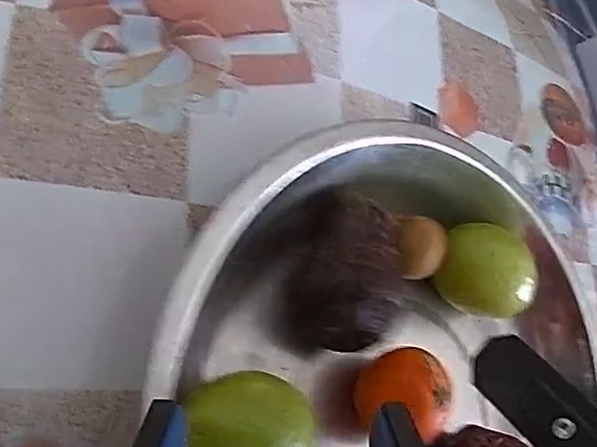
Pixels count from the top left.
distance camera the wrinkled dark fruit at x=346, y=278

Close to 19.0 cm.

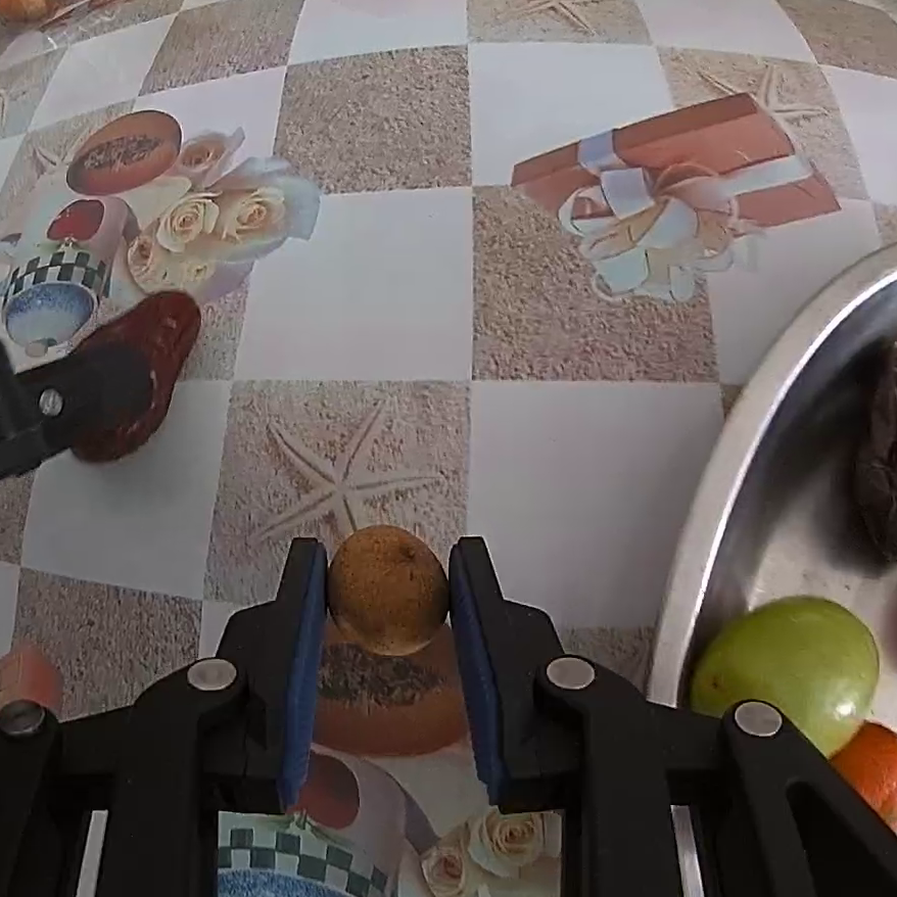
distance camera the small round tan fruit at x=385, y=580

Close to 11.4 cm.

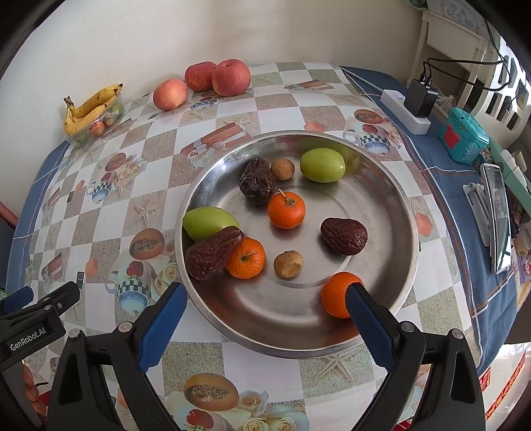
distance camera the round polished metal bowl at x=273, y=316

Close to 16.8 cm.

